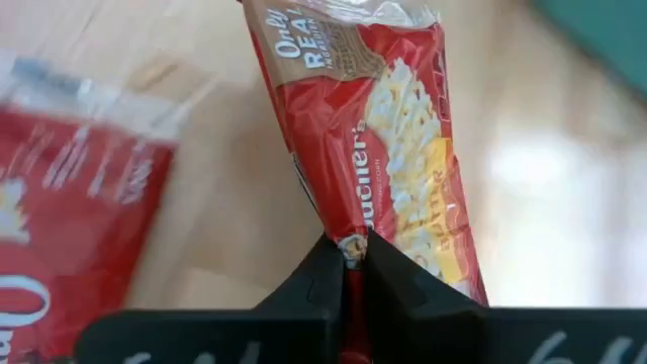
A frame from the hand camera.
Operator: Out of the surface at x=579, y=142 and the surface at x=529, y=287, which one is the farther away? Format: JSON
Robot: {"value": "surface at x=579, y=142"}
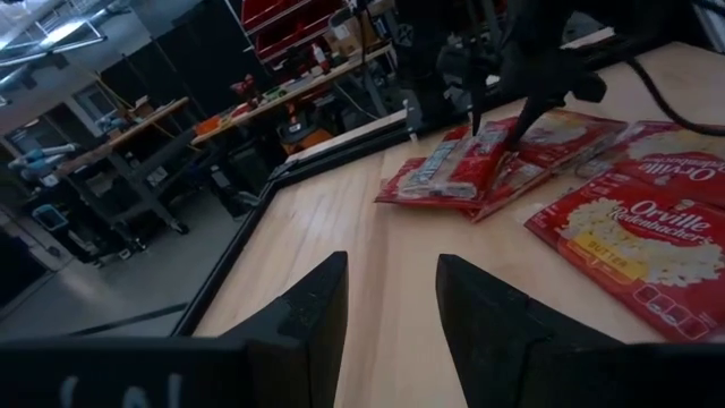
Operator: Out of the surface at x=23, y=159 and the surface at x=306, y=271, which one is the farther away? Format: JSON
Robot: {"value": "surface at x=23, y=159"}
